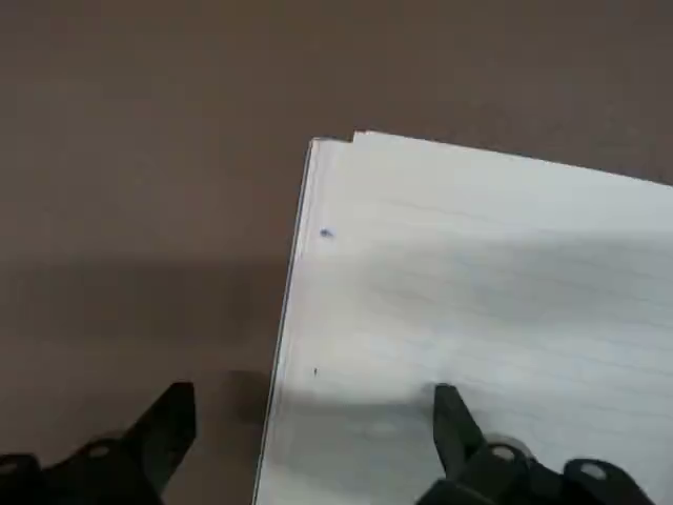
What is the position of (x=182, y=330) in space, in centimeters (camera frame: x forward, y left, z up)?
(16.5, 6.3, -2.9)

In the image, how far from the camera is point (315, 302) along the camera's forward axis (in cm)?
15.5

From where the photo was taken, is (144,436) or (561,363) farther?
(561,363)

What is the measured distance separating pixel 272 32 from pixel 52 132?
9.8 cm

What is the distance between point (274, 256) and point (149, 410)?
0.069 meters

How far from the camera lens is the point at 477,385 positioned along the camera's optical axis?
0.150 m

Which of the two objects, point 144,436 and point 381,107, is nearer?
point 144,436

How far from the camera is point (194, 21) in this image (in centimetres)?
15.8

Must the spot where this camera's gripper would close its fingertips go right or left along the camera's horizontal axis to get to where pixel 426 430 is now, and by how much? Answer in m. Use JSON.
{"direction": "right", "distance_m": 0.041}

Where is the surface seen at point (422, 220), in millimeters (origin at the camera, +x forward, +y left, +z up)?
(149, -31, 14)

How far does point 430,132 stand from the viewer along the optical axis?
0.152 metres

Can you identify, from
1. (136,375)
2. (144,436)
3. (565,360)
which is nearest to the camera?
(144,436)

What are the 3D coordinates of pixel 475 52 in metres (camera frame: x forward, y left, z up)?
(0.150, -0.051, 0.076)

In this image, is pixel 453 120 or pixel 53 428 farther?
pixel 53 428

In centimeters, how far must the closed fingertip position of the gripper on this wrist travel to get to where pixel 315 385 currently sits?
0.2

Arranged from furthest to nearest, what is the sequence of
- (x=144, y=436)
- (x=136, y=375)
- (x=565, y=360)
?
(x=136, y=375) > (x=565, y=360) > (x=144, y=436)

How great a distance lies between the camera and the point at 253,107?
0.517 feet

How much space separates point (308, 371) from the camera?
157 millimetres

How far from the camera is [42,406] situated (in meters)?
0.172

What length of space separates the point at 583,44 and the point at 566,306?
0.095 metres

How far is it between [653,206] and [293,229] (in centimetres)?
12.9

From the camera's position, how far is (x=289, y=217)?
0.520 feet

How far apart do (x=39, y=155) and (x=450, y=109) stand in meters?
0.165

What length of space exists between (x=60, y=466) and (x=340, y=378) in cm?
8.9

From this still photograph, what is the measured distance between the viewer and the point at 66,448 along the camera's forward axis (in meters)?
0.171

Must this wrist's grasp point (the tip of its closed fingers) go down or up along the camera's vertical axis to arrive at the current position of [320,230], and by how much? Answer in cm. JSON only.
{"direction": "up", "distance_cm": 6.1}

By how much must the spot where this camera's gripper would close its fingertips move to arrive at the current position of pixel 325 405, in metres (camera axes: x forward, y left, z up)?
(0.001, -0.003, -0.006)
